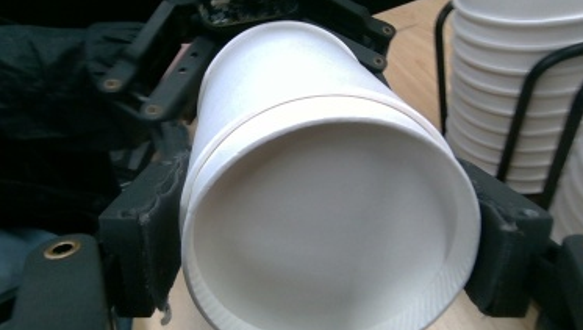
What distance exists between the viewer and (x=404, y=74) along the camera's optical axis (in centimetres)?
40.7

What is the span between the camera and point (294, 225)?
71 mm

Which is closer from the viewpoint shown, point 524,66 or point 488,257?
point 488,257

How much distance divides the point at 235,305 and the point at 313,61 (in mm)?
59

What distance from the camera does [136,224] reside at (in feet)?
0.210

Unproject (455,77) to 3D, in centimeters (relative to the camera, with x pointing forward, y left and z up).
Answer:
(22.9, -10.9, 5.9)

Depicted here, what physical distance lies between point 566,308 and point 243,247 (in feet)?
0.200

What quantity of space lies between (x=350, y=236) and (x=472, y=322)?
0.186 meters

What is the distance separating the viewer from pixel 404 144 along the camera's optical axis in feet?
0.212

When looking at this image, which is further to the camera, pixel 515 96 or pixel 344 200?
pixel 515 96

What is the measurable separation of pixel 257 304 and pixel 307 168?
1.35 inches

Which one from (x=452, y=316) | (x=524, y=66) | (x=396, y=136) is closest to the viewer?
(x=396, y=136)

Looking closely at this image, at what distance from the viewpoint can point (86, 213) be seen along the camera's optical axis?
328 millimetres

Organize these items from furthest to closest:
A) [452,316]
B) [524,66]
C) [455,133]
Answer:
[455,133], [452,316], [524,66]

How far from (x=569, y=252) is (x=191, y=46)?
15.7cm

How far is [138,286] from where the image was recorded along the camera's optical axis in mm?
68

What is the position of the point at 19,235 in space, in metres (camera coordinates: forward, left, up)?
(0.289, 0.239, -0.062)

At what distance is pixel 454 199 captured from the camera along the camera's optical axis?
7.0 cm

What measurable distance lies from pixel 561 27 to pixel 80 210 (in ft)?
1.275

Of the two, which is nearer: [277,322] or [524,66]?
[277,322]

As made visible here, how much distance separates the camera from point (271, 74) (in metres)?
0.077

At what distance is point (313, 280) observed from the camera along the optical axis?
0.076 meters

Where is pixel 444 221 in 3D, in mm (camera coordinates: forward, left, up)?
(73, -32, -12)
